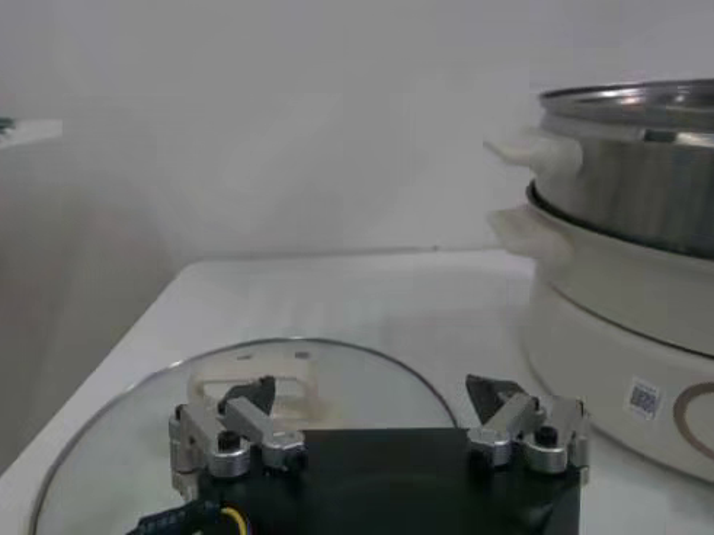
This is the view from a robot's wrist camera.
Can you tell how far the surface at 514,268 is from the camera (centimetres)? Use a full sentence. From the lens, the surface at 514,268 is about 61.3 cm away.
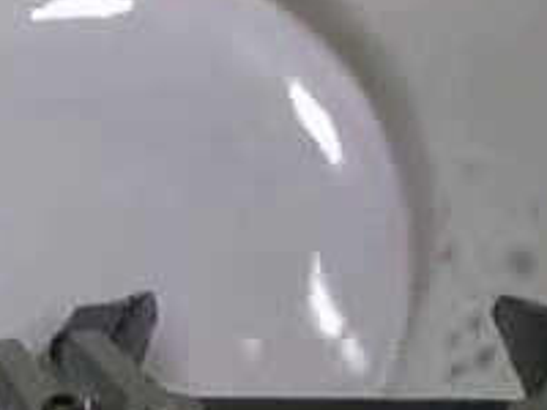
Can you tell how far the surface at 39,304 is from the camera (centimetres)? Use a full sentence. From the lens, the surface at 39,304 is about 46.8 cm away.
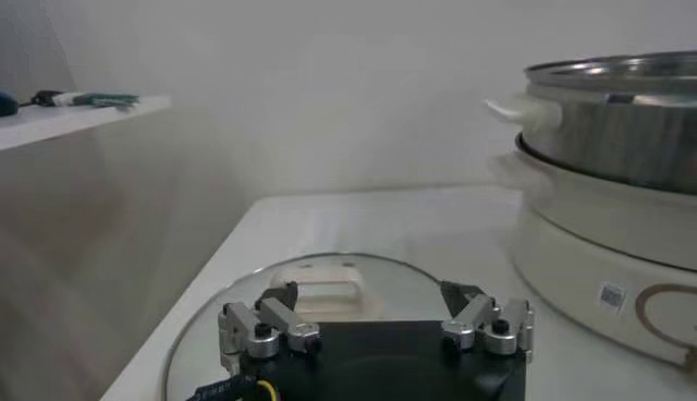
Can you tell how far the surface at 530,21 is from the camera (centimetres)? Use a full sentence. From the lens, the surface at 530,21 is about 56.4 cm away.
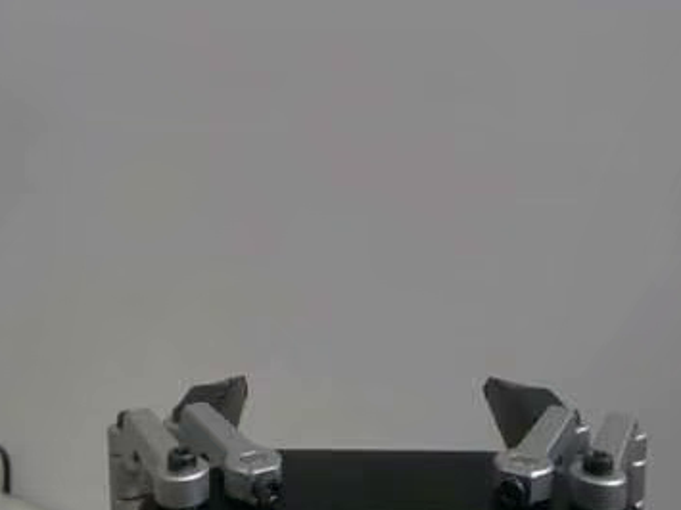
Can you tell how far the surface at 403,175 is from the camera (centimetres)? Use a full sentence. From the lens, the surface at 403,175 is about 52.6 cm away.
